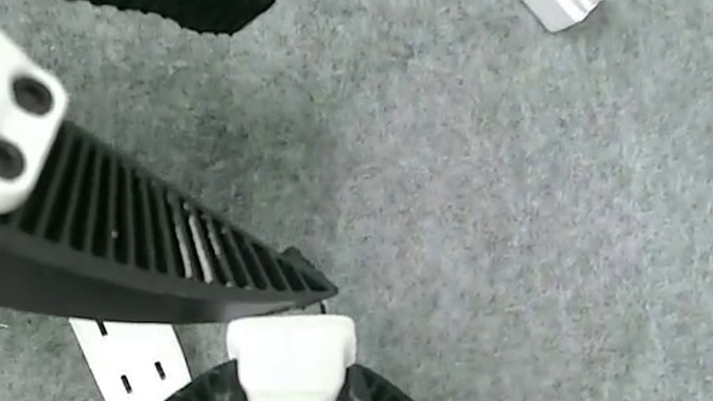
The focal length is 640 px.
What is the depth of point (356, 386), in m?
0.114
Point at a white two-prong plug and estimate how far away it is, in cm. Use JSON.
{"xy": [289, 387], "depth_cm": 11.3}
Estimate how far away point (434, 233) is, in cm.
27.1
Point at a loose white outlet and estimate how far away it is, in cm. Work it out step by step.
Location: (133, 369)
Opposite edges: (94, 376), (177, 338)
Span in the image = √((177 − 94)² + (376 − 338)²) = 91 px
Real span ≈ 2.9 cm
Distance = focal length × real span / span in the image = 640 × 2.9 / 91 = 20.4 cm
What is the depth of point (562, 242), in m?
0.291
